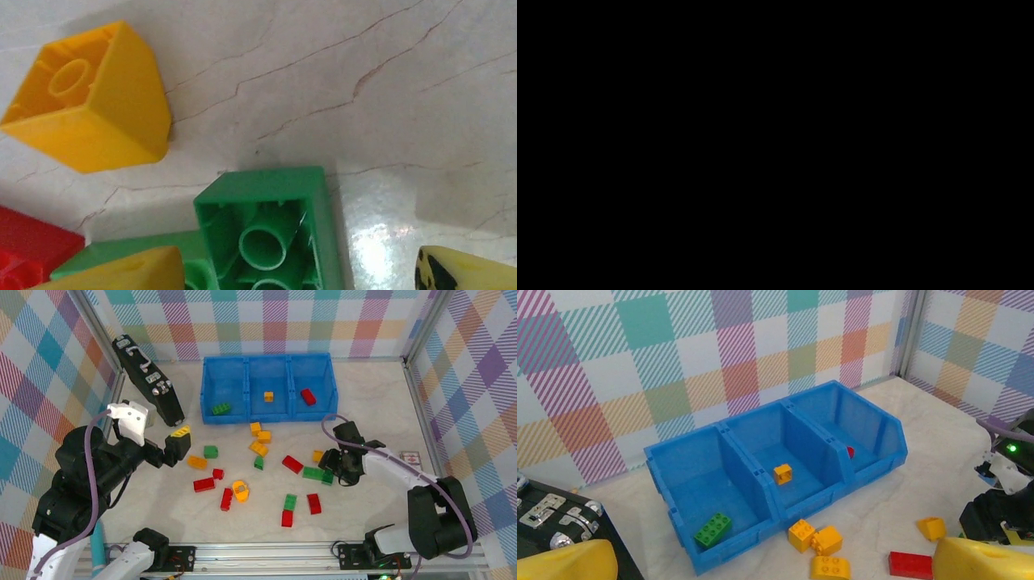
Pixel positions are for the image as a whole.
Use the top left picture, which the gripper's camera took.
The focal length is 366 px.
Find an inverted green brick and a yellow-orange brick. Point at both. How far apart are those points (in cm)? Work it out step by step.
Inverted green brick: at (278, 257), depth ≈ 9.6 cm
Yellow-orange brick: at (93, 99), depth ≈ 8.8 cm
Offset across the image ≈ 6.1 cm
Depth offset = 9.6 - 8.8 = 0.8 cm
Distance = sqrt(offset across the image^2 + depth offset^2) = sqrt(6.1^2 + 0.8^2) = 6.2 cm
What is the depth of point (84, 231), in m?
0.141
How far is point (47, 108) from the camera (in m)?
0.105
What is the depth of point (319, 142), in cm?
10.7
